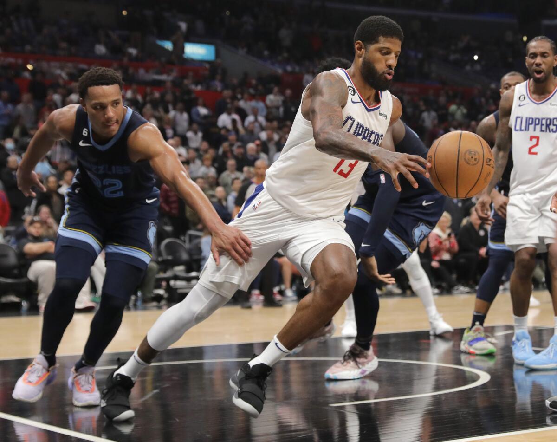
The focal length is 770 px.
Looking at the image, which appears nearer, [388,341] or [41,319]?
[388,341]

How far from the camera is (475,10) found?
3384 cm

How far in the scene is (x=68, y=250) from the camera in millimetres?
4277

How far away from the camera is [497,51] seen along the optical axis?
3131cm

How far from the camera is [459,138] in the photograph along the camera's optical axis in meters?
3.97

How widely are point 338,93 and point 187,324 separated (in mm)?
1409

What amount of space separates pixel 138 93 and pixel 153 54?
5651 millimetres

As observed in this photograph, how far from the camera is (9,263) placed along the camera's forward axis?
9.80 meters

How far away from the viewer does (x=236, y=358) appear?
599cm

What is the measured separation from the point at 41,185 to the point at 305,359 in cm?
236

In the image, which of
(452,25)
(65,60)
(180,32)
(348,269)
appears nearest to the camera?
(348,269)

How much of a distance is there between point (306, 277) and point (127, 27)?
20800mm

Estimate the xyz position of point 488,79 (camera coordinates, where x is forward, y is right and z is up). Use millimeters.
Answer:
(30156, 8248, 5556)

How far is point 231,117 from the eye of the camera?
17.4m

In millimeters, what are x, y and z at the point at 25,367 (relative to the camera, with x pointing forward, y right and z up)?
(5668, -1865, -1079)

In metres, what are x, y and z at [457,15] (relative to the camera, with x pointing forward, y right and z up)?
(33.16, 7.71, 8.87)

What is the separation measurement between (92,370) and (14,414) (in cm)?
51

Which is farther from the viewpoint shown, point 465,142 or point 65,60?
point 65,60

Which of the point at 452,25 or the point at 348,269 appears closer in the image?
the point at 348,269

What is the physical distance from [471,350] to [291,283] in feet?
20.2

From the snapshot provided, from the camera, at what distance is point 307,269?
394 centimetres

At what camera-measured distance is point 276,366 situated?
568 cm

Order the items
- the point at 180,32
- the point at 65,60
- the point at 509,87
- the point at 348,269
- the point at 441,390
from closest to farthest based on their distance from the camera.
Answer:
the point at 348,269 → the point at 441,390 → the point at 509,87 → the point at 65,60 → the point at 180,32
